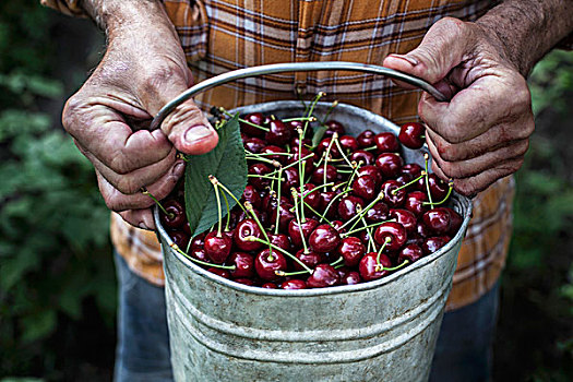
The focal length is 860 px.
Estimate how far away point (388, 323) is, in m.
0.659
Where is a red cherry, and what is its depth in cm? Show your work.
Position in the image: (323, 276)
Opposite edges: (307, 282), (337, 273)
Size in the image = √((337 - 307)² + (282 - 273)²) = 31 px
Actual size ≈ 2.4 cm
Depth = focal length × actual size / size in the image = 860 × 2.4 / 31 = 66.6 cm
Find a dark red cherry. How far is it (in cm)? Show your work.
Position in the image: (373, 266)
Opposite edges: (360, 273), (389, 259)
Size in the image = √((389 - 360)² + (273 - 259)²) = 32 px
Actual size ≈ 2.5 cm
Depth = focal length × actual size / size in the image = 860 × 2.5 / 32 = 67.2 cm
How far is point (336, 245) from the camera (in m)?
0.691
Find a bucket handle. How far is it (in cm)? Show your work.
Position in the image: (291, 68)
Opposite edges: (160, 109), (440, 92)
Size in the image = √((440 - 160)² + (109 - 92)²) = 281 px
Actual size ≈ 20.8 cm
Depth = focal length × actual size / size in the image = 860 × 20.8 / 281 = 63.7 cm
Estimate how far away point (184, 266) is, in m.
0.656
